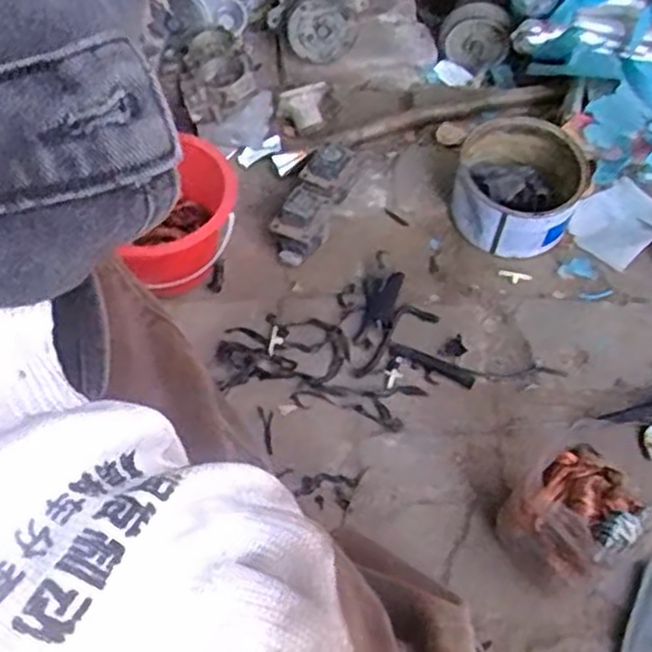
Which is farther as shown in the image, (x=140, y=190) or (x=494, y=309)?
(x=494, y=309)

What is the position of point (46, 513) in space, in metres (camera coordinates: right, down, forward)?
(-0.063, 0.042, 0.171)

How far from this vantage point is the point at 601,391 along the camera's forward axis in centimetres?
85.9

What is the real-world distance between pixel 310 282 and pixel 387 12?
19.57 inches

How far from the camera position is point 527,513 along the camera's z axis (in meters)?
0.673

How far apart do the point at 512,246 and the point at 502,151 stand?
14.7cm

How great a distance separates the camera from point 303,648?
16.8 centimetres

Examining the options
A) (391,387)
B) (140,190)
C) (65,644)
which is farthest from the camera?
(391,387)

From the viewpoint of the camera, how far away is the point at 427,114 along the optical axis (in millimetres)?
1049

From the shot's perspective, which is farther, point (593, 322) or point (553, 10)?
point (553, 10)

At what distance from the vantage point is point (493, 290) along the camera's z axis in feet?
3.062

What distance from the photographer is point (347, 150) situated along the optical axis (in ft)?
3.170

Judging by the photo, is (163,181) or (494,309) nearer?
(163,181)

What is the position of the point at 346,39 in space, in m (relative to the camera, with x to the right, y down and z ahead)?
(0.028, -0.393, 1.025)

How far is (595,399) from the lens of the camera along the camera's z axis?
2.801 feet

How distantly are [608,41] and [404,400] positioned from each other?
2.113 ft

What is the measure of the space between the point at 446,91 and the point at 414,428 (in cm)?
54.6

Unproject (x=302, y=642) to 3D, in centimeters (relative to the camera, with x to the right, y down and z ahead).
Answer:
(-0.5, 7.0, 16.9)

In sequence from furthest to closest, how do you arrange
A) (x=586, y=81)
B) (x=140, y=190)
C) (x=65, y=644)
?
1. (x=586, y=81)
2. (x=140, y=190)
3. (x=65, y=644)

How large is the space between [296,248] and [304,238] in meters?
0.017

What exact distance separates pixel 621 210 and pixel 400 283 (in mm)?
337

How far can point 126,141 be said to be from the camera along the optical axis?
0.214 m

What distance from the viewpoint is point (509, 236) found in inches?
36.19
